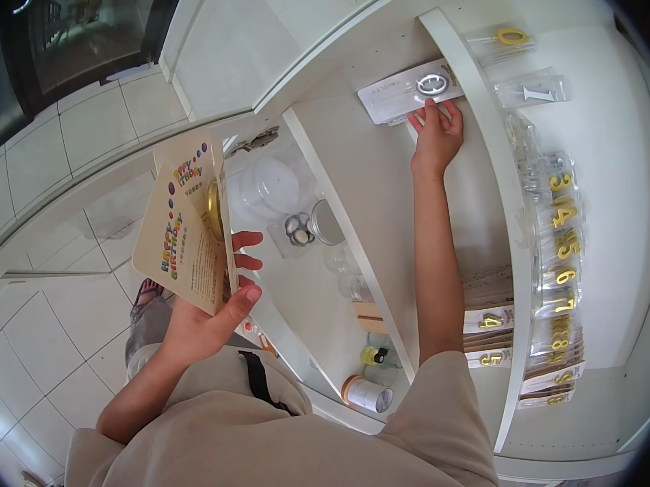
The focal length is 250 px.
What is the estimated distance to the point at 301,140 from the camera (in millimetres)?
266

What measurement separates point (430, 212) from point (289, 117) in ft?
0.656

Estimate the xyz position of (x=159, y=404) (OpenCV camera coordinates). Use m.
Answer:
(-0.164, 0.163, 0.170)

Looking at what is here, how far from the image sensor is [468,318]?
37.9 centimetres

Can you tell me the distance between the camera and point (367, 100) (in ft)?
1.060

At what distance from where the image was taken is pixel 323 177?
274 mm

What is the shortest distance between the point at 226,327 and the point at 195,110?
134.8 cm

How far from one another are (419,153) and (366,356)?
0.661 m

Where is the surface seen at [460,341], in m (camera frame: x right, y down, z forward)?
(0.184, 0.130, 0.284)

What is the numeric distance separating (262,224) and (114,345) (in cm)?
96.9

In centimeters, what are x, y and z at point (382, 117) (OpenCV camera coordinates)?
(8.8, -18.9, 33.8)

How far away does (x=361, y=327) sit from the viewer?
0.751 meters

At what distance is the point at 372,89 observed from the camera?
30.8cm

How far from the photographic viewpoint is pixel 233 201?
522mm

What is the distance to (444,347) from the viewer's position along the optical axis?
28.3 centimetres

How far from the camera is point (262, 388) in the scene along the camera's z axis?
27.8 centimetres
